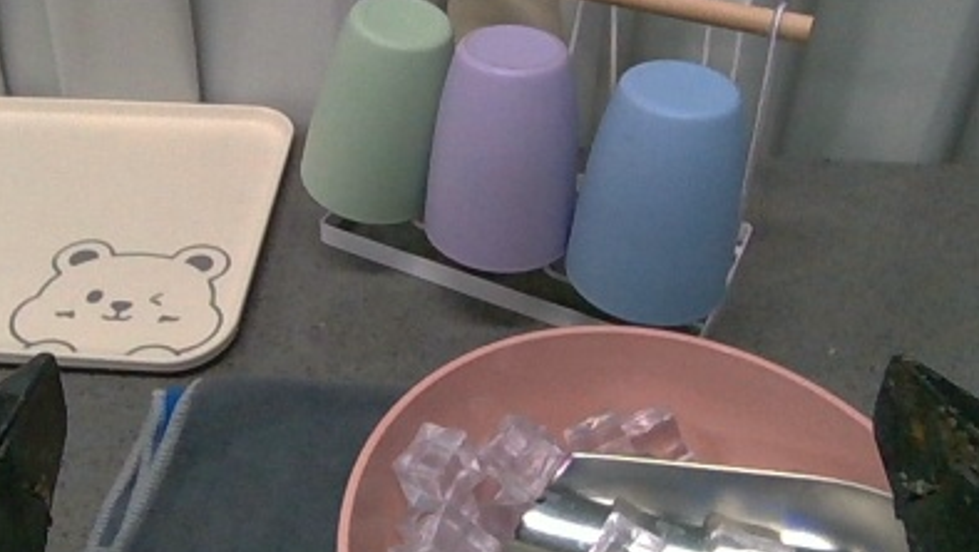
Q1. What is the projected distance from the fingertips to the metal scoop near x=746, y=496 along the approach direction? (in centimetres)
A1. ~14.7 centimetres.

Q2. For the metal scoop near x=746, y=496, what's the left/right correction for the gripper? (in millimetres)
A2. Right 114 millimetres.

